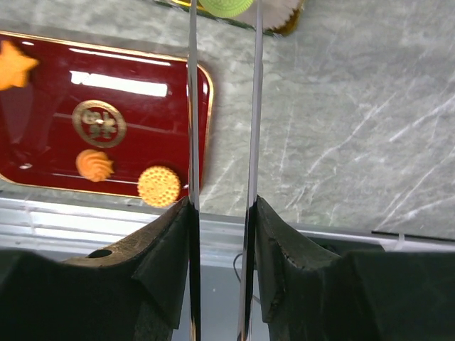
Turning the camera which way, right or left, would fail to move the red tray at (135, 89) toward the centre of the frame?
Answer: right
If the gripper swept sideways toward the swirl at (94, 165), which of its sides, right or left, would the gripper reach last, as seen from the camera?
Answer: left
